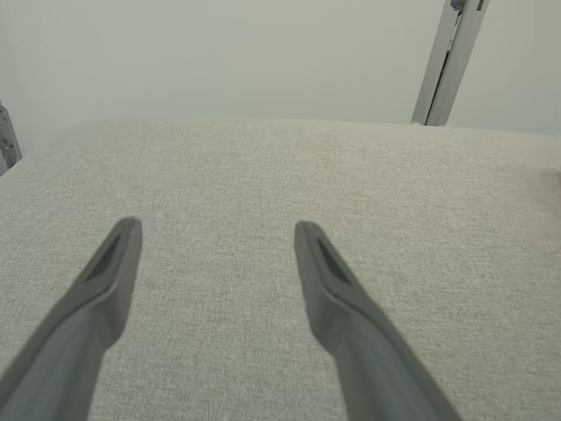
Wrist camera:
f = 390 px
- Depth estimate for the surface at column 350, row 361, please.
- 7.7 cm, roughly.
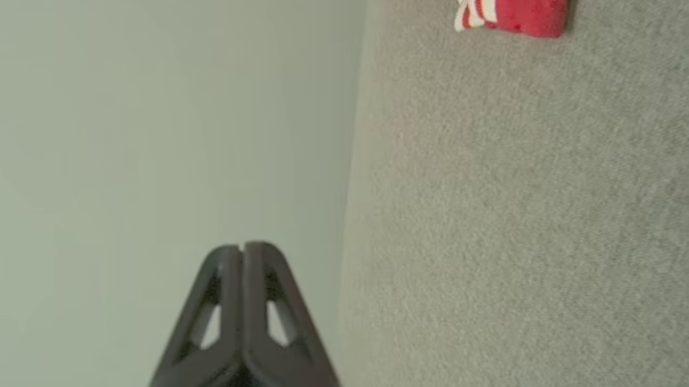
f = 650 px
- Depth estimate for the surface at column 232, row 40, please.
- 74.8 cm, roughly.
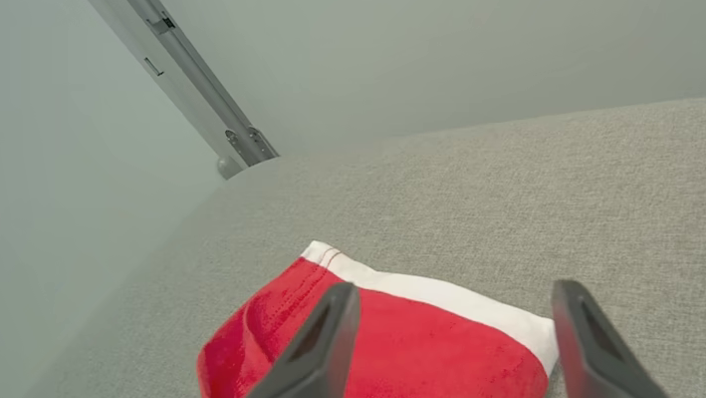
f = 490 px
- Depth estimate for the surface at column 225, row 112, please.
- 113.2 cm, roughly.
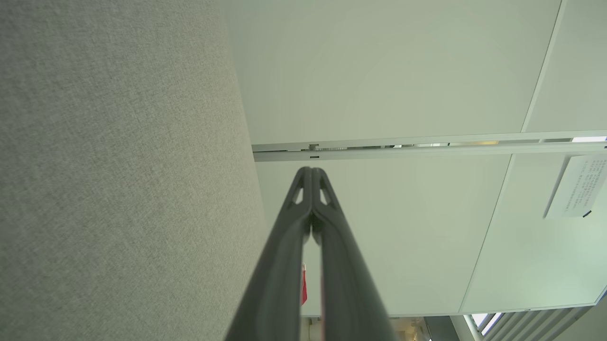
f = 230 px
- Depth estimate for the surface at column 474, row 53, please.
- 67.3 cm, roughly.
